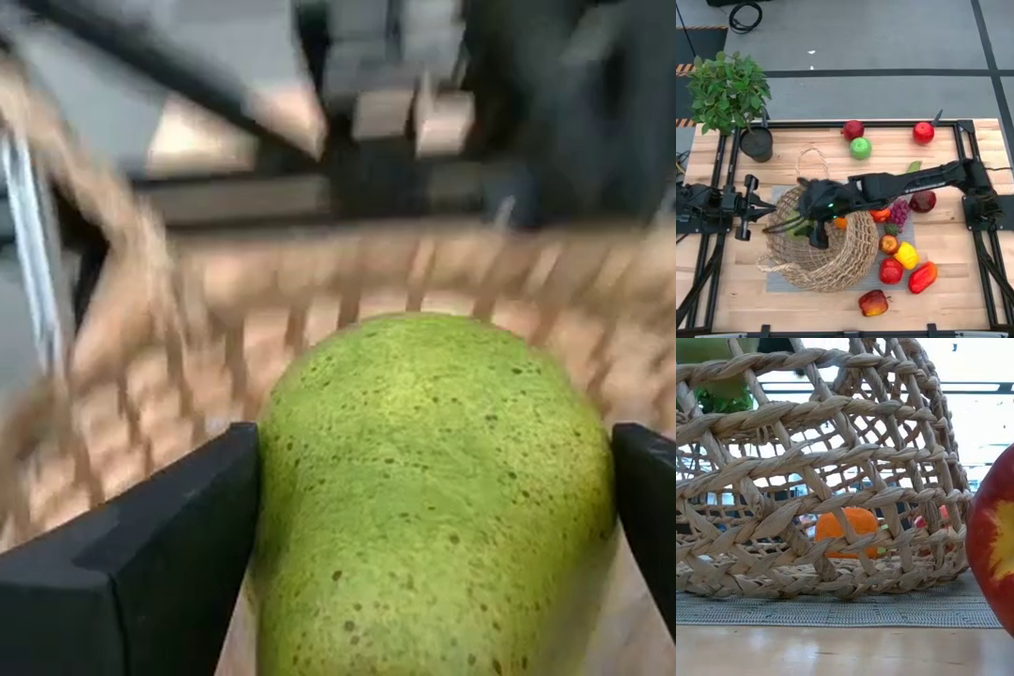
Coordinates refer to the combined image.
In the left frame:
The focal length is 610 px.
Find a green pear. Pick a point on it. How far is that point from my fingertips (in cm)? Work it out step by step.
Where the fingertips would meet: at (446, 446), depth ≈ 10.9 cm
Green pear: at (429, 491), depth ≈ 8.5 cm
Ahead = object depth - fingertip depth = 8.5 - 10.9 = -2.4 cm
Right of the fingertips ≈ -0.5 cm
Down from the fingertips ≈ 0.2 cm
Straight-line distance = √(ahead² + right² + down²) = √((-2.4)² + (-0.5)² + 0.2²) = 2.5 cm
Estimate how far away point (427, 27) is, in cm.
20.0
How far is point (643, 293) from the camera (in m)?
0.19
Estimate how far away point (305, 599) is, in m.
0.08
